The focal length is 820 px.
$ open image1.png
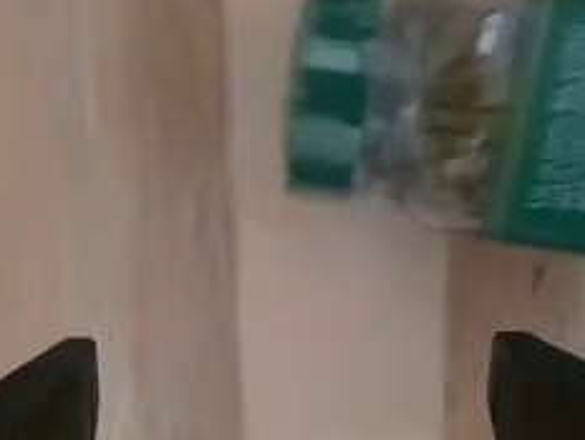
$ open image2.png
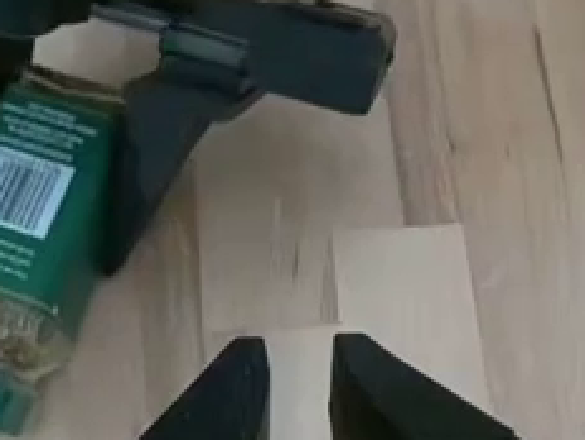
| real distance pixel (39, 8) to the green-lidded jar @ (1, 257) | 6.9 cm |
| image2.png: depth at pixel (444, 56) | 30.3 cm |
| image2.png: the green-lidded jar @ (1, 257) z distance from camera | 22.5 cm |
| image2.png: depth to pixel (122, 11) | 21.5 cm |
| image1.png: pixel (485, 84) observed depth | 13.1 cm |
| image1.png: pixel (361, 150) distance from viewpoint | 13.9 cm |
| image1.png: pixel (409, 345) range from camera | 18.6 cm |
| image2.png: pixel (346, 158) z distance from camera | 28.7 cm |
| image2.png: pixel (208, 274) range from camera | 27.1 cm |
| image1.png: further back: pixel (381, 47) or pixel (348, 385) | pixel (348, 385) |
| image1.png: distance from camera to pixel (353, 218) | 18.1 cm |
